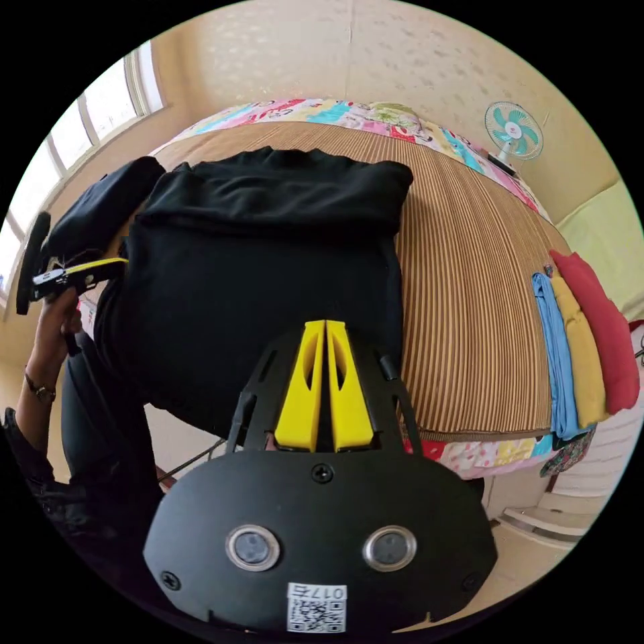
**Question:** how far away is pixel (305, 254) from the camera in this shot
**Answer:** 0.206 m

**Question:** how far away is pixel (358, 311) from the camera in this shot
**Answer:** 0.186 m

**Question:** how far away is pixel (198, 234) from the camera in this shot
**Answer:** 0.215 m

